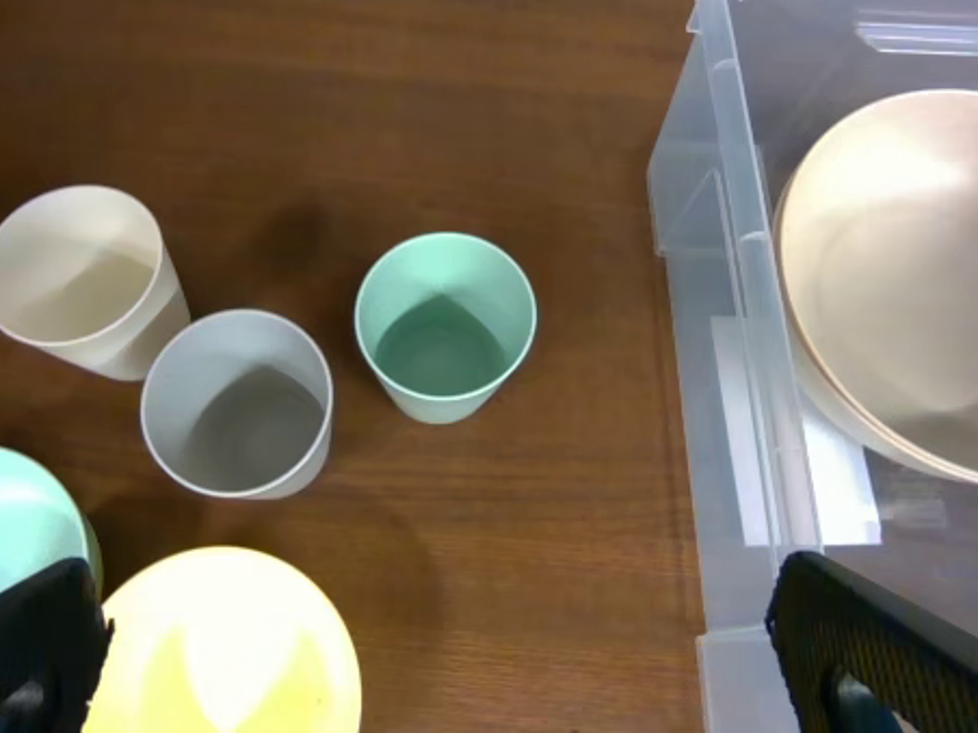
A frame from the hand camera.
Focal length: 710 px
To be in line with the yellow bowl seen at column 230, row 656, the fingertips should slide 99 mm to the left.
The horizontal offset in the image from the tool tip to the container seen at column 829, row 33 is 193 mm to the right.
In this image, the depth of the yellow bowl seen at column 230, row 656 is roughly 324 mm.
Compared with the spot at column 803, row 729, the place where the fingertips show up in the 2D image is higher.
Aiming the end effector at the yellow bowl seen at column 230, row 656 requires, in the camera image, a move down.
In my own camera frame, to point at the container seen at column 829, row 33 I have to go up.
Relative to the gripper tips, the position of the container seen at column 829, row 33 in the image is higher.
